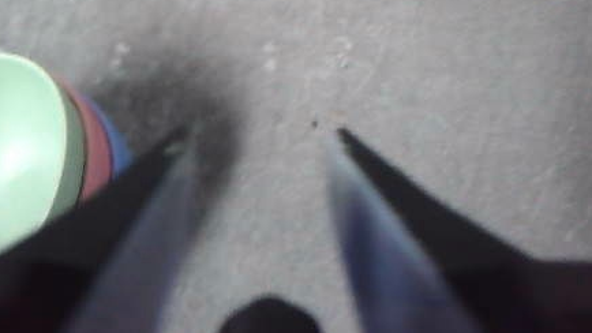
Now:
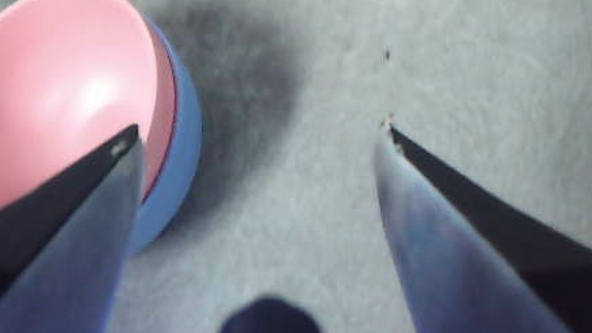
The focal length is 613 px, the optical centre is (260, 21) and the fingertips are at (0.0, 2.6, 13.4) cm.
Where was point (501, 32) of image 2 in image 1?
[411, 96]
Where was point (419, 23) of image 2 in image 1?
[340, 93]
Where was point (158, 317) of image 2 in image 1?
out of view
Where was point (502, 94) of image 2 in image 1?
[416, 152]
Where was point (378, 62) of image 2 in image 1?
[306, 130]
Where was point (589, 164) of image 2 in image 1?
[495, 210]
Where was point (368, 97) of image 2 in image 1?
[299, 164]
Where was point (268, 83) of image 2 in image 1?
[207, 159]
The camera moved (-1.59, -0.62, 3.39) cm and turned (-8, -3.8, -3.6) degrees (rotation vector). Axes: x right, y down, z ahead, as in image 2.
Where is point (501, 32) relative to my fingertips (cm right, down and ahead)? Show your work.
In image 1: (411, 96)
Lens distortion: small
Without the rotation = (411, 96) rotated by (8, 3.8, 3.6) degrees = (451, 21)
Disparity in x = 451 - 501 = -50 px
Pixels from centre = 451 - 260 = 191 px
Depth = (focal length * move right - pixels from centre * move ahead) / disparity = (613 * (-1.59) - 191 * 3.39) / (-50) = (-974.67 - 647.49) / (-50) = -1622.16 / (-50) = 32.4 cm
Right of the camera = (x - centre x) * depth / focal length = (501 - 260) * 32.4 / 613 = 12.7 cm
Down from the camera = (y - centre y) * depth / focal length = (32 - 21) * 32.4 / 613 = 0.6 cm
From the fingertips = (right, down, depth) - fingertips = (12.7, 0.6, 32.4) - (0.0, 2.6, 13.4) = (12.7, -2.0, 19.0) cm
Between the fingers? no
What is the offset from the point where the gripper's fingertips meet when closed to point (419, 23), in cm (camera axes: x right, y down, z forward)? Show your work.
In image 1: (340, 93)
Lens distortion: small
Without the rotation = (340, 93) rotated by (8, 3.8, 3.6) degrees = (379, 14)
Disparity in x = 379 - 419 = -40 px
Pixels from centre = 379 - 260 = 119 px
Depth = (focal length * move right - pixels from centre * move ahead) / disparity = (613 * (-1.59) - 119 * 3.39) / (-40) = (-974.67 - 403.41) / (-40) = -1378.08 / (-40) = 34.5 cm
Right of the camera = (x - centre x) * depth / focal length = (419 - 260) * 34.5 / 613 = 8.9 cm
Down from the camera = (y - centre y) * depth / focal length = (23 - 21) * 34.5 / 613 = 0.1 cm
From the fingertips = (right, down, depth) - fingertips = (8.9, 0.1, 34.5) - (0.0, 2.6, 13.4) = (8.9, -2.5, 21.1) cm
Between the fingers? no
